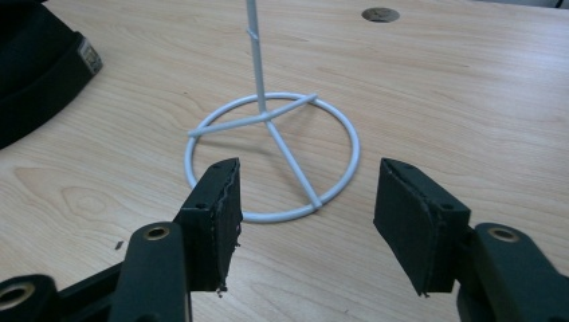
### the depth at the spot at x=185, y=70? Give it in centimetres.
32.2

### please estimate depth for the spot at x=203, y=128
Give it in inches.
9.3

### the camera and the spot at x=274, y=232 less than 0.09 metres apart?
No

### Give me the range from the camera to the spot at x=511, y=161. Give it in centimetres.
20.9

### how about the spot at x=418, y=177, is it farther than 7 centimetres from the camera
Yes

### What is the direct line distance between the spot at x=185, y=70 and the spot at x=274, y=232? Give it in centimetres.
22.5

